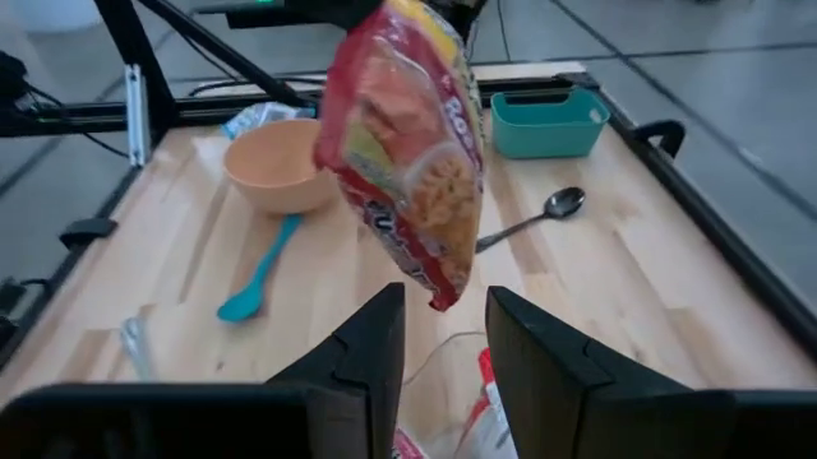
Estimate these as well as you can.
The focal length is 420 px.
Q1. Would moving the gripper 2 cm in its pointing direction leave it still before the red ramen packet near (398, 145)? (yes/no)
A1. Yes

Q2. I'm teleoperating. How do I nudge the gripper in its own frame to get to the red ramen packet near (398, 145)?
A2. It's 14 mm left, 35 mm up and 38 mm forward.

